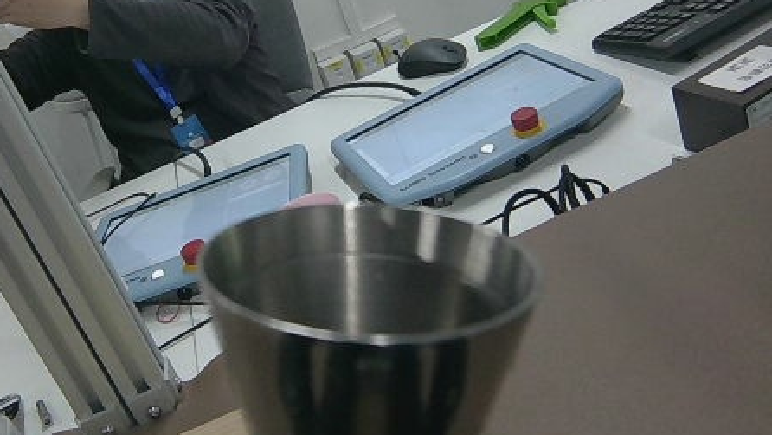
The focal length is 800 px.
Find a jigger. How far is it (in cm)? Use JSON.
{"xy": [369, 321], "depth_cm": 18.4}
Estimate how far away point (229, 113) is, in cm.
149.3
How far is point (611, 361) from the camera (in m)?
0.446
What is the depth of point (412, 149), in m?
0.918
